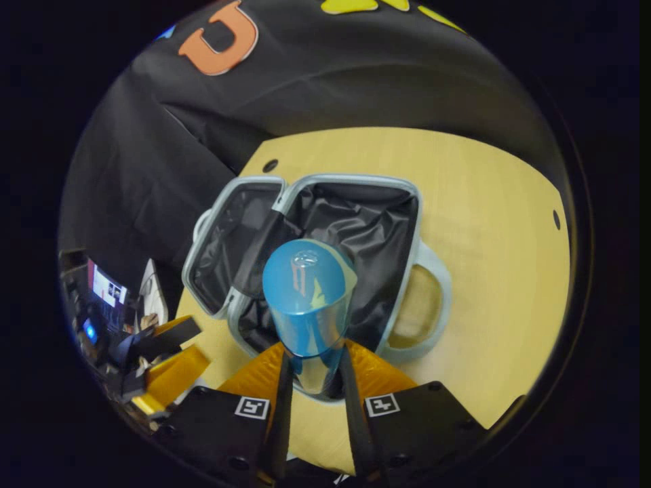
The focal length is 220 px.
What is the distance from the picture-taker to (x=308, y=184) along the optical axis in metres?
0.38

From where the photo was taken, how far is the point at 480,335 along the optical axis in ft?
0.78

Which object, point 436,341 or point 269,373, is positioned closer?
point 269,373

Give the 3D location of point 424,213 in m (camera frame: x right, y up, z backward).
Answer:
(0.171, 0.062, -0.354)

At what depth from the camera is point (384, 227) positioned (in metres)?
0.34

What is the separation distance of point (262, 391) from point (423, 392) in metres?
0.07

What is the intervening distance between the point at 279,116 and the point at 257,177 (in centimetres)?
32.0

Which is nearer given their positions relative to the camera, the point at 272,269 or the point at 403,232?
the point at 272,269

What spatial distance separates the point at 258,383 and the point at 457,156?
0.51 meters

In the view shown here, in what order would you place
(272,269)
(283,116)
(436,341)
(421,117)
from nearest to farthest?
1. (272,269)
2. (436,341)
3. (421,117)
4. (283,116)

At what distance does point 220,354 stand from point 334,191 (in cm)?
43.7

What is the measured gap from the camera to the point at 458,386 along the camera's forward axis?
21.3cm

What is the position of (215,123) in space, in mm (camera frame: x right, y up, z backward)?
(-340, 457, -561)

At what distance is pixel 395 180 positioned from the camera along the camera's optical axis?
0.994 ft

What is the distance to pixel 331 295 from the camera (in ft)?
0.23

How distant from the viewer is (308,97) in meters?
0.52

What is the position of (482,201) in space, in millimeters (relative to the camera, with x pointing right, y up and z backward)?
(279, 93, -318)

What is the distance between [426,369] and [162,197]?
109.5cm

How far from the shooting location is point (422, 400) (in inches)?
2.32

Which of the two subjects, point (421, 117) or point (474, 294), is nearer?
point (474, 294)

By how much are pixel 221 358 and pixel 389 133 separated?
69.9cm

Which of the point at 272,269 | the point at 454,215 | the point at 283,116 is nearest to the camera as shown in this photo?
the point at 272,269

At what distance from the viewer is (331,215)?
1.245 ft
